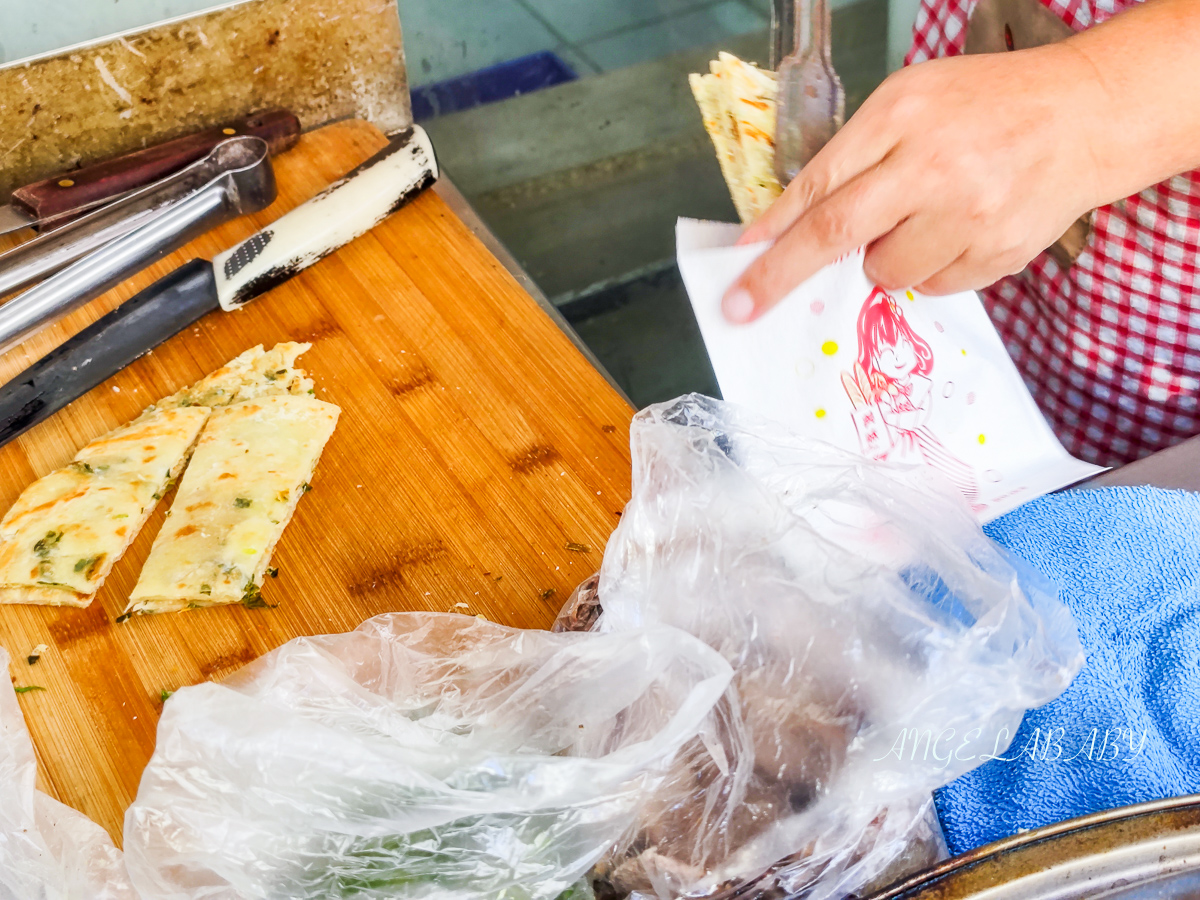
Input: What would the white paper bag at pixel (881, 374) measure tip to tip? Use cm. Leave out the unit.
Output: 17.0
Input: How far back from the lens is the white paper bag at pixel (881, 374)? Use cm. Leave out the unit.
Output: 47.4
